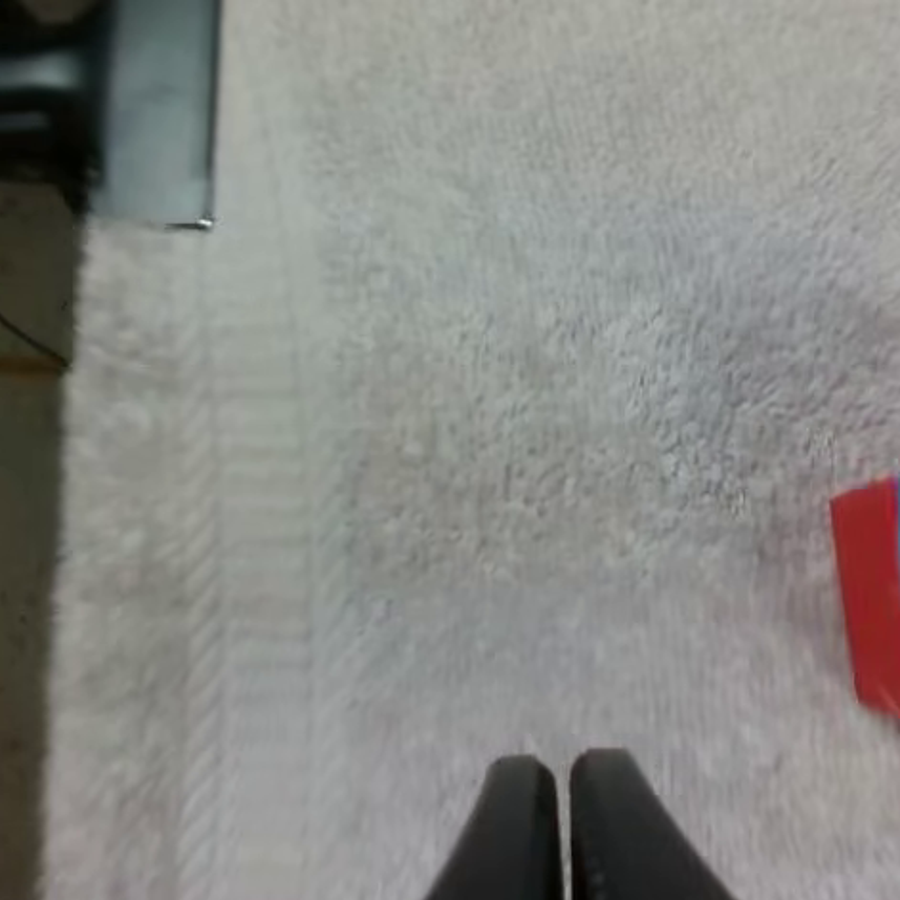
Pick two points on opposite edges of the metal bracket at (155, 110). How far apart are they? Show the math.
Actual size ≈ 2.2 cm
Opposite edges: (105, 109), (212, 113)
Size in pixels = √((212 - 105)² + (113 - 109)²) = 107 px
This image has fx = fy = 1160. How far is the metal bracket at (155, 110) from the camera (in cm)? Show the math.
Distance = focal length × actual size / size in pixels = 1160 × 2.2 / 107 = 23.9 cm
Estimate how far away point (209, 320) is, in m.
0.237
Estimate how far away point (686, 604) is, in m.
0.224
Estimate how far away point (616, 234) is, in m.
0.236
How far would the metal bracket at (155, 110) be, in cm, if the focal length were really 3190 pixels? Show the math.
Distance = focal length × actual size / size in pixels = 3190 × 2.2 / 107 = 65.6 cm
